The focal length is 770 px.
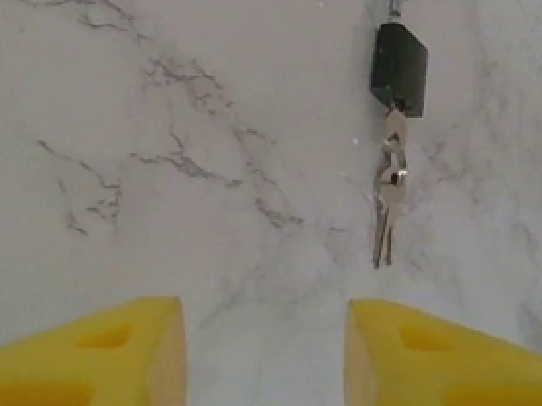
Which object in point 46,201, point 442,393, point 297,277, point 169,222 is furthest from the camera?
point 297,277

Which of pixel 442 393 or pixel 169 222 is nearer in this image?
pixel 442 393

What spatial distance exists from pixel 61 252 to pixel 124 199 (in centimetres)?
2.2

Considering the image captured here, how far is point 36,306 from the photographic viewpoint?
15.4 cm

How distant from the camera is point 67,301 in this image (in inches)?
6.34

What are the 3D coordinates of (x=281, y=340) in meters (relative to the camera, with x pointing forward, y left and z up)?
(0.240, -0.003, -0.041)

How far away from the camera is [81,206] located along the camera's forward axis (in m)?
0.163

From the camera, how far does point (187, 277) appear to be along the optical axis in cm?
19.6

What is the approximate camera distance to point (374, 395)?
8.0 centimetres

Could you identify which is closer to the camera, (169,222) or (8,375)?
(8,375)

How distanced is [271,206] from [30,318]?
0.310 feet

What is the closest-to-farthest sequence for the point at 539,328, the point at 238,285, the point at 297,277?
1. the point at 238,285
2. the point at 297,277
3. the point at 539,328

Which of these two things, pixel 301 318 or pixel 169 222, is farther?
pixel 301 318

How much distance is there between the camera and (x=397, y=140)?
0.981 ft

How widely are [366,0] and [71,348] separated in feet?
0.774

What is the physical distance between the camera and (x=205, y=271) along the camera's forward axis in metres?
0.203

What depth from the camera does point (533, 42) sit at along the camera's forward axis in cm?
55.2

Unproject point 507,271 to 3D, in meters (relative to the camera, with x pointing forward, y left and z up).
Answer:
(0.488, -0.146, -0.041)

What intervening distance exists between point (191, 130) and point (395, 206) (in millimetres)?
140

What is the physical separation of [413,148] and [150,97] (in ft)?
0.591

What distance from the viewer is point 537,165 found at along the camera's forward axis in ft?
1.855

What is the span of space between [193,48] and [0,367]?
5.16 inches

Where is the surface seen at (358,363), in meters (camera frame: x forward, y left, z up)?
(0.088, -0.010, -0.017)
